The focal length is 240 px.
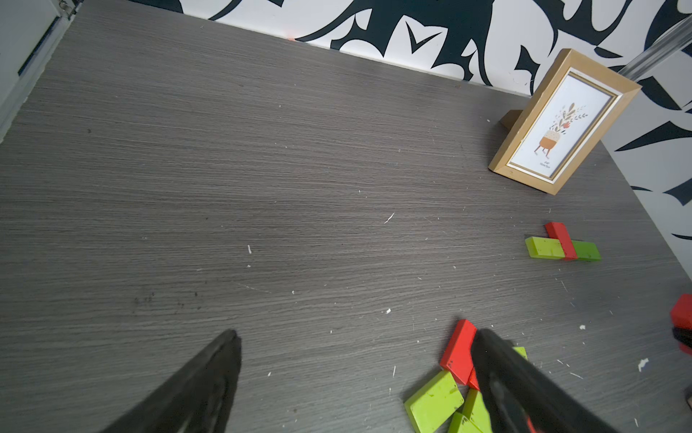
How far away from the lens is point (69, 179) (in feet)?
0.836

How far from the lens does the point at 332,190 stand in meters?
0.342

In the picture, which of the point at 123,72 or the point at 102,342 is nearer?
the point at 102,342

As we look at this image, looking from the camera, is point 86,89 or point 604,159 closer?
point 86,89

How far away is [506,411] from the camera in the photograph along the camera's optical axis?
7.9 cm

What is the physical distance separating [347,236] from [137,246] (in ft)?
0.742

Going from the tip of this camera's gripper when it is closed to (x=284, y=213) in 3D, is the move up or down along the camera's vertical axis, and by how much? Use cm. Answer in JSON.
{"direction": "up", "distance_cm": 4.5}

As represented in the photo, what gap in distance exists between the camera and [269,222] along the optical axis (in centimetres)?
29.6

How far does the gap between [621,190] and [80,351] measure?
0.959 metres

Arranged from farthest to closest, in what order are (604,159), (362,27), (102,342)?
(604,159)
(362,27)
(102,342)

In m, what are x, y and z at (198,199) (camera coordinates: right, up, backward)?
(-0.181, 0.009, -0.284)

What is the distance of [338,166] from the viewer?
1.190 feet

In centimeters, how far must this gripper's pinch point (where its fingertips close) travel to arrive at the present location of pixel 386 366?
20.7

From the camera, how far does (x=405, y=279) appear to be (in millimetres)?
315

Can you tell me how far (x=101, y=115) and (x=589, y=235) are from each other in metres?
0.797

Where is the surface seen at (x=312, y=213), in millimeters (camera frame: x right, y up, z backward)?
(-53, -6, -318)

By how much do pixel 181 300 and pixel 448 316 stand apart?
304mm

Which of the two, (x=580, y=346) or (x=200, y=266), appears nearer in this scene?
(x=200, y=266)

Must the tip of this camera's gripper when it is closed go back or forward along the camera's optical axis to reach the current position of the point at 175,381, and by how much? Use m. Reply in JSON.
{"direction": "back", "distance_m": 0.027}

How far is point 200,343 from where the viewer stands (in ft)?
0.747

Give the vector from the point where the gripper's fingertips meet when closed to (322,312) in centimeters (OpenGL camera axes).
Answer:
(-3.4, -5.9, -17.4)

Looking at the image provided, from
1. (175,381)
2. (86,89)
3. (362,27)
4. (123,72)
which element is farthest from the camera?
(362,27)

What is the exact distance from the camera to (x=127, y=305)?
224mm

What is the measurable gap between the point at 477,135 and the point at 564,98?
14.0 centimetres

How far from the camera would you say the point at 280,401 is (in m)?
0.226

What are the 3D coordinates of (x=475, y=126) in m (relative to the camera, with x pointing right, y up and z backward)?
(0.259, 0.161, -0.510)

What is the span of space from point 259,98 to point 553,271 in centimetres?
54.0
